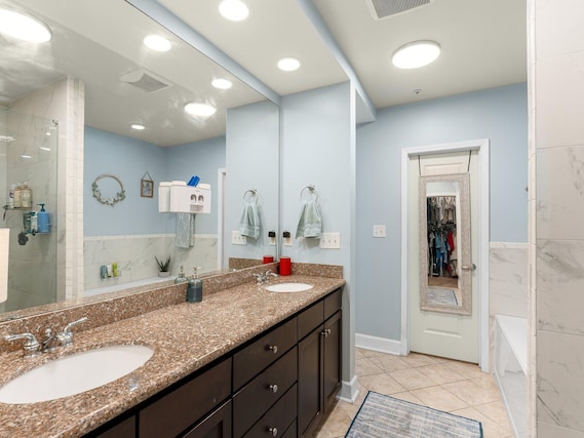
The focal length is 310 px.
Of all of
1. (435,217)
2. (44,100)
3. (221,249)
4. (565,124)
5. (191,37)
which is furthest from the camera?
(435,217)

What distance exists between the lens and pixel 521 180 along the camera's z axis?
102 inches

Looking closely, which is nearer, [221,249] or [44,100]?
[44,100]

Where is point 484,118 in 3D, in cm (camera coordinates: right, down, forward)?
(171, -89, 273)

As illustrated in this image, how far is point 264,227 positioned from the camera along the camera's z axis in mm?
2468

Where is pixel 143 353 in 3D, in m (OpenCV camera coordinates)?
(-0.51, 0.46, 1.05)

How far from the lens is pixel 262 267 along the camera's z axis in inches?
92.5

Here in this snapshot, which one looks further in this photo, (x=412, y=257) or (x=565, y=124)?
(x=412, y=257)

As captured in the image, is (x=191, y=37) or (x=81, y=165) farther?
(x=191, y=37)

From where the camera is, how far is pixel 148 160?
151cm

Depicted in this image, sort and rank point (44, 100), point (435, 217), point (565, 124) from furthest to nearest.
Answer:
point (435, 217)
point (44, 100)
point (565, 124)

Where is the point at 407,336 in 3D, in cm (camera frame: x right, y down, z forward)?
(115, 117, 304)

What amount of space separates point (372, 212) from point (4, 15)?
288cm

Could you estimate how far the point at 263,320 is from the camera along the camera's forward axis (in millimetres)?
1296

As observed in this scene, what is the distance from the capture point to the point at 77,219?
122cm

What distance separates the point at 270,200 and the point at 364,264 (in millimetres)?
1320

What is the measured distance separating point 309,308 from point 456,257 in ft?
6.13

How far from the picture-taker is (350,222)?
232cm

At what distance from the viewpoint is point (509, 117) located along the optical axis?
264 cm

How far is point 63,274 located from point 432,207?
2.91m

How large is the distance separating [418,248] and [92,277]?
8.96 feet

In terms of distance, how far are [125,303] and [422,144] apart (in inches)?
110

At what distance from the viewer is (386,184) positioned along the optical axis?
3.10 m
